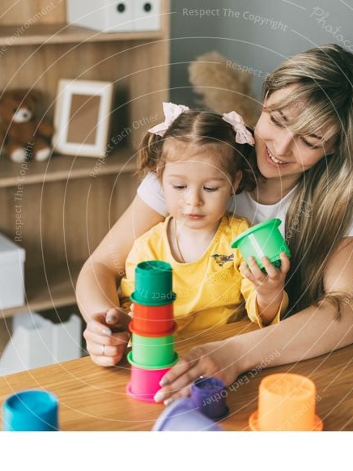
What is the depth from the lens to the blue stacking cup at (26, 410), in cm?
65.2
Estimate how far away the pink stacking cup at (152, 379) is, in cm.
74.3
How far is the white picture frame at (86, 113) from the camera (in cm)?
146.8
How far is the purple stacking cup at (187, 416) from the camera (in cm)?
69.8
